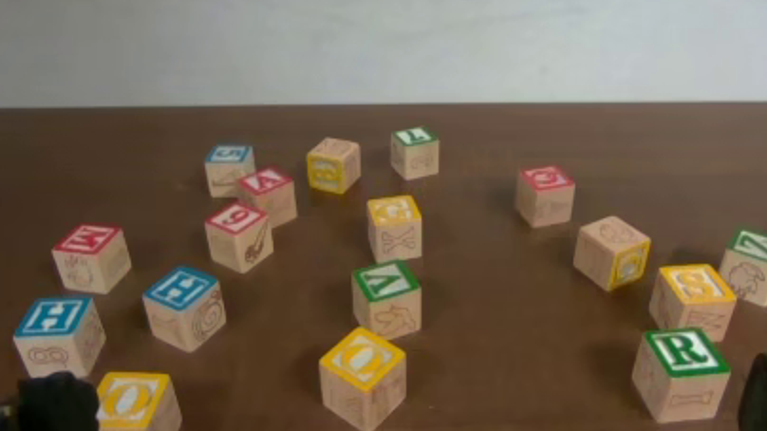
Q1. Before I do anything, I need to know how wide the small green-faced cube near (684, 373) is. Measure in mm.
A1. 45 mm

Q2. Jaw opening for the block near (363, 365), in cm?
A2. 4.3 cm

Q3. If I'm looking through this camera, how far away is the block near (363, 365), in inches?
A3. 11.3 in

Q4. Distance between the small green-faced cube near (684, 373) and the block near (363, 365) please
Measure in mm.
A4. 148 mm

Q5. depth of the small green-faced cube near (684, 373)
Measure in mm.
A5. 282 mm

